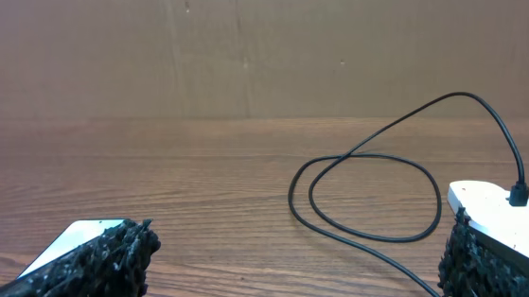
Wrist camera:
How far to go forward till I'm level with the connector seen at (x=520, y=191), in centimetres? 15.8 cm
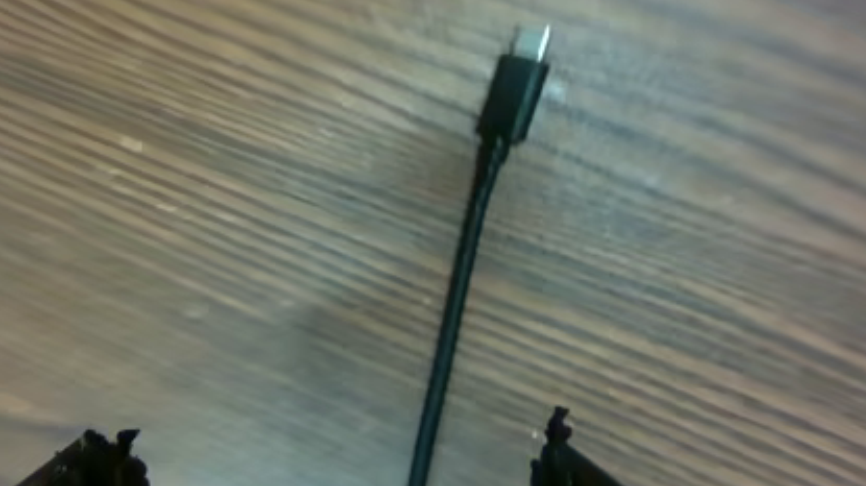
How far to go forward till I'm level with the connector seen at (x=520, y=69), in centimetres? 9.1 cm
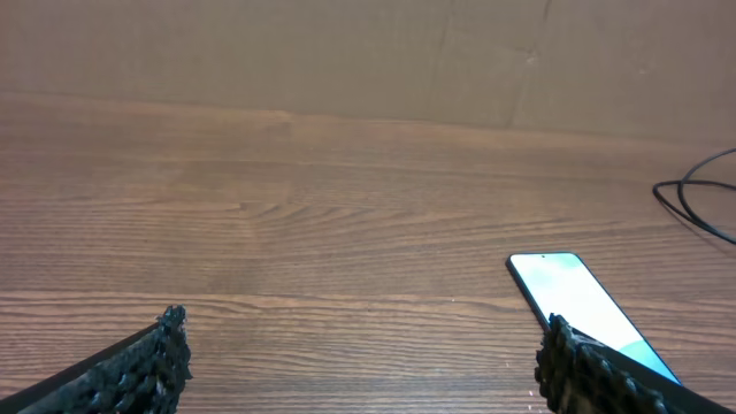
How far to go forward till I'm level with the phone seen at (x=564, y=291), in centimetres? 19.3 cm
